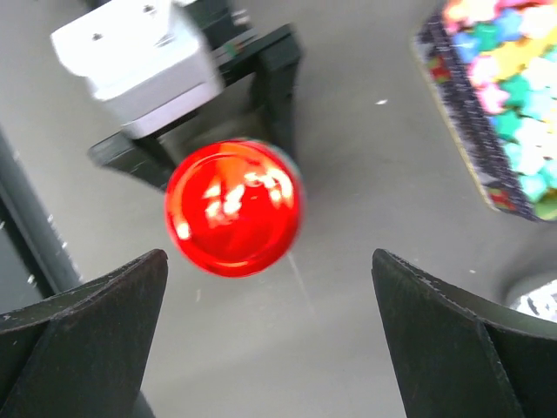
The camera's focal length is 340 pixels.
Input: Can you tell whether the red round lid seen at <232, 199> is broader than 0.044 m?
a: No b: Yes
Output: b
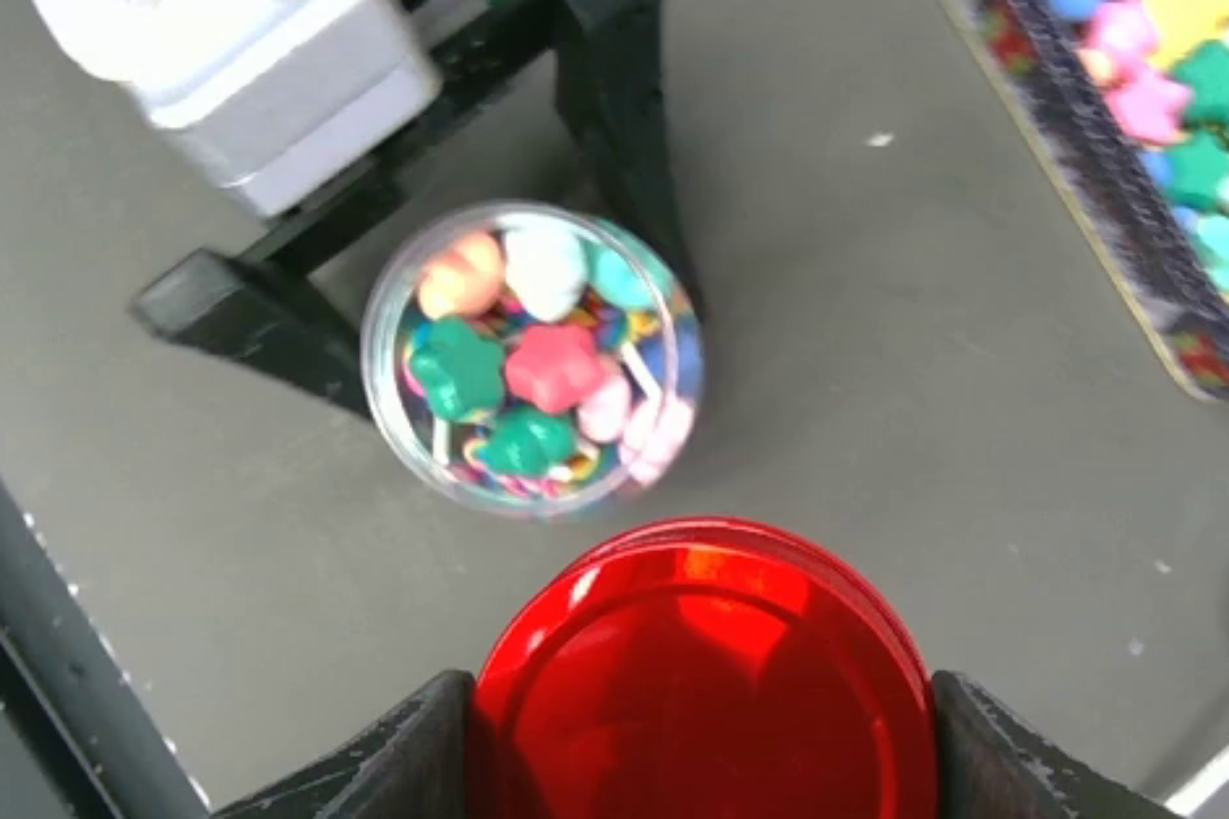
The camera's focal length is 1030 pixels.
Input: Can you tell whether the small jar seen at <531, 337> is broader than 0.2 m?
a: No b: Yes
Output: a
